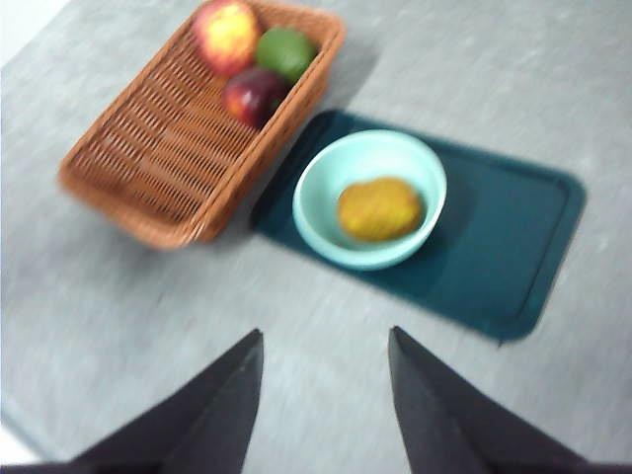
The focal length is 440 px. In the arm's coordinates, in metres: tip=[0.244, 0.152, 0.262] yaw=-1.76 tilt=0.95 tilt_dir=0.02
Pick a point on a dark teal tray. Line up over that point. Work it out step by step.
Dark teal tray: at (484, 271)
Spot straight below the gripper: (414, 446)
Offset right in the image ~ 0.069 m
Offset up in the image ~ 0.127 m
Image right, in the arm's axes = (cos(yaw), sin(yaw)) = (cos(-1.76), sin(-1.76)) = (-0.188, -0.982)
Image up, in the arm's axes = (-sin(yaw), cos(yaw)) = (0.982, -0.188)
Move = offset right * image right + offset up * image up = 0.069 * (-0.188, -0.982) + 0.127 * (0.982, -0.188) = (0.112, -0.092) m
Goal = tip + move = (0.244, 0.152) + (0.112, -0.092) = (0.356, 0.060) m
Distance to move = sqrt(0.112**2 + (-0.092)**2) = 0.145 m
Lined up already (within 0.02 m)? 0.145 >= 0.02, so no
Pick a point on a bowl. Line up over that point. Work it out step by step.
Bowl: at (367, 155)
Spot straight below the gripper: (414, 446)
Offset right in the image ~ -0.013 m
Offset up in the image ~ 0.229 m
Image right, in the arm's axes = (cos(yaw), sin(yaw)) = (cos(-1.76), sin(-1.76)) = (-0.188, -0.982)
Image up, in the arm's axes = (-sin(yaw), cos(yaw)) = (0.982, -0.188)
Move = offset right * image right + offset up * image up = -0.013 * (-0.188, -0.982) + 0.229 * (0.982, -0.188) = (0.227, -0.030) m
Goal = tip + move = (0.244, 0.152) + (0.227, -0.030) = (0.471, 0.122) m
Distance to move = sqrt(0.227**2 + (-0.030)**2) = 0.229 m
Lined up already (within 0.02 m)? 0.229 >= 0.02, so no
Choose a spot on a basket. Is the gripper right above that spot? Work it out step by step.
Basket: at (165, 163)
Spot straight below the gripper: (414, 446)
Offset right in the image ~ -0.240 m
Offset up in the image ~ 0.283 m
Image right, in the arm's axes = (cos(yaw), sin(yaw)) = (cos(-1.76), sin(-1.76)) = (-0.188, -0.982)
Image up, in the arm's axes = (-sin(yaw), cos(yaw)) = (0.982, -0.188)
Move = offset right * image right + offset up * image up = -0.240 * (-0.188, -0.982) + 0.283 * (0.982, -0.188) = (0.323, 0.182) m
Goal = tip + move = (0.244, 0.152) + (0.323, 0.182) = (0.567, 0.334) m
Distance to move = sqrt(0.323**2 + 0.182**2) = 0.371 m
Lined up (within 0.02 m)? 0.371 >= 0.02, so no
